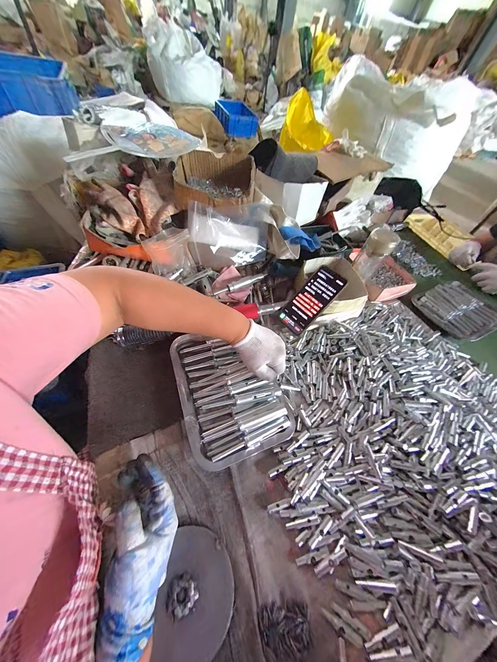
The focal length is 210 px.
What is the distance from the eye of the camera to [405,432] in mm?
396

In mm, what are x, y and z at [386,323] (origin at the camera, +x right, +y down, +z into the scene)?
(369, -21, 567)

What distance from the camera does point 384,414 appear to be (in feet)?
1.357

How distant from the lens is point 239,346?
36.4cm

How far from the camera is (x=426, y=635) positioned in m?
0.276

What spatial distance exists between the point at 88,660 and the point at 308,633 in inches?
10.04

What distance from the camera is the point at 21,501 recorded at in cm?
17.0

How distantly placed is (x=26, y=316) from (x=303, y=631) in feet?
1.627

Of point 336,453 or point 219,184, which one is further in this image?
point 219,184

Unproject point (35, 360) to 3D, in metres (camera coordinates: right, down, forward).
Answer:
(-0.222, 0.031, 0.222)

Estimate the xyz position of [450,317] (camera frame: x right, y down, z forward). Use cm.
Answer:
(57.2, -3.9, 60.1)

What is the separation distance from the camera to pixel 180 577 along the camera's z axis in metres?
0.273

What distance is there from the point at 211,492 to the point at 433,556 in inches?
13.15

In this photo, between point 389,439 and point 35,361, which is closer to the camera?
point 35,361

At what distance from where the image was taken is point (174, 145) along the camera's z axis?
51.2cm

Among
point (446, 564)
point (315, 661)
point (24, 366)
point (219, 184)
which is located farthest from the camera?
point (219, 184)

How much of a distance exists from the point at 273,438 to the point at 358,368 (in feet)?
0.757

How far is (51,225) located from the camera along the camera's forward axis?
2.788ft

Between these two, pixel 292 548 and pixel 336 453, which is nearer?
pixel 292 548

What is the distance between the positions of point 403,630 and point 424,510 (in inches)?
5.75

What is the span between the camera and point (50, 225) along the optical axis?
84.9 centimetres

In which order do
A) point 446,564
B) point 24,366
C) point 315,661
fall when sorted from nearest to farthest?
point 24,366, point 315,661, point 446,564

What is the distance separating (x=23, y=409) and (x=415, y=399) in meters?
0.585
